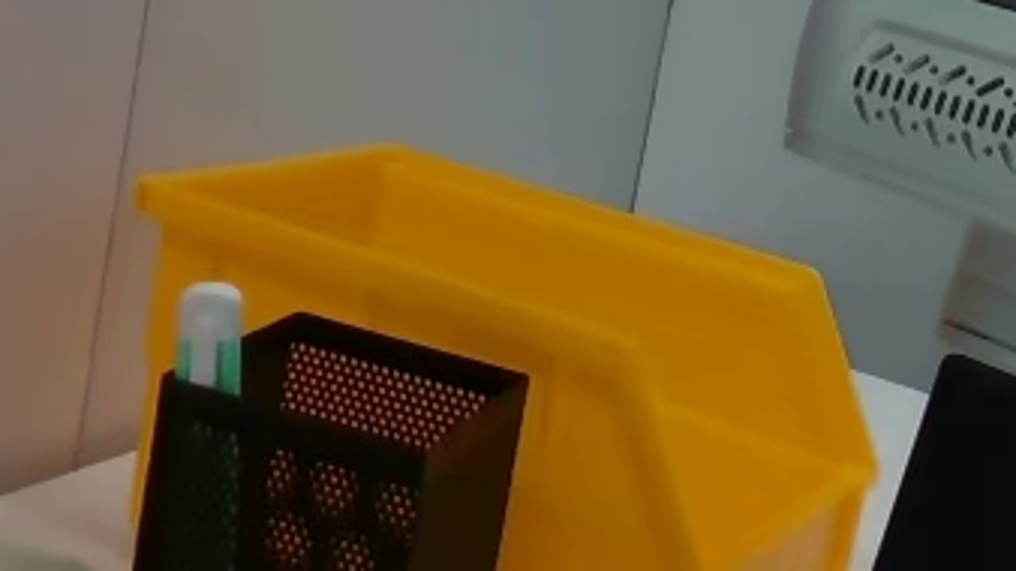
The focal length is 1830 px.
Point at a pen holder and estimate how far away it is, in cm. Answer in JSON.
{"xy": [320, 530], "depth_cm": 43.3}
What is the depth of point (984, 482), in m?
0.364
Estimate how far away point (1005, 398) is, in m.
0.362
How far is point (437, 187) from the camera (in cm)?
67.9
